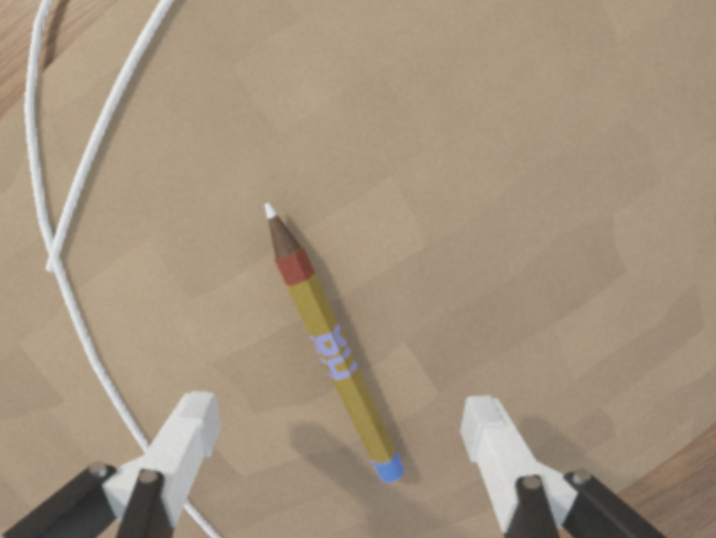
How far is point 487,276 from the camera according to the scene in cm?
15.0

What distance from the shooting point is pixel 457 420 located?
0.169 meters

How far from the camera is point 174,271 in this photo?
14.6cm

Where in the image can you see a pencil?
(333, 347)

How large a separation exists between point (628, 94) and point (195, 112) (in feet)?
0.507

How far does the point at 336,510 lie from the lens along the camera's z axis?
18.4 cm

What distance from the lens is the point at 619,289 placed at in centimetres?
15.3

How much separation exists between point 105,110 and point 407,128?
103 mm

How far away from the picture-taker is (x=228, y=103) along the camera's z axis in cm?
12.9

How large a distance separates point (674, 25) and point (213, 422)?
0.224 metres

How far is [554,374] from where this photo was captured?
164mm

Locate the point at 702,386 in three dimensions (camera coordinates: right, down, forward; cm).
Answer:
(18.4, 6.1, 17.3)

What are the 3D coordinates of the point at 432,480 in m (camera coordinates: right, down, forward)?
(0.035, 0.096, 0.179)

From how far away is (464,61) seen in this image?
127 mm
